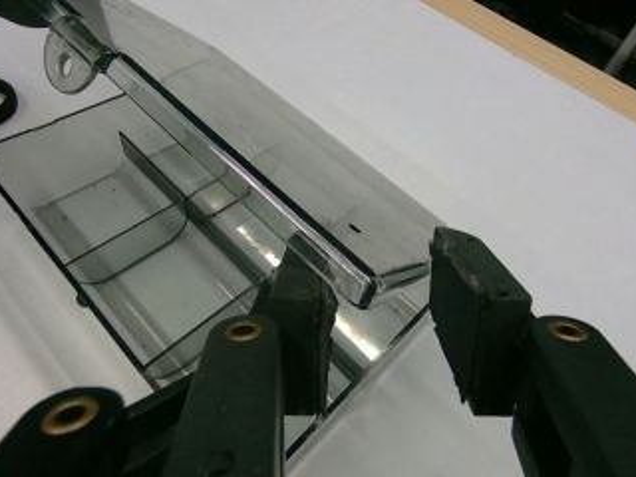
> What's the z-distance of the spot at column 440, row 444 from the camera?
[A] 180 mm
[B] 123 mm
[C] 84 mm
[A]
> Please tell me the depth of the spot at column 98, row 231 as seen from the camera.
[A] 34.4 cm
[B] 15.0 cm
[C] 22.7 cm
[C]
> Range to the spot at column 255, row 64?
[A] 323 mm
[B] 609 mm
[A]
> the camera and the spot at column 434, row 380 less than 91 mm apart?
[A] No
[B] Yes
[A]
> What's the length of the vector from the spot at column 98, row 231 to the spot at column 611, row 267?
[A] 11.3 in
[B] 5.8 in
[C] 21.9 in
[A]
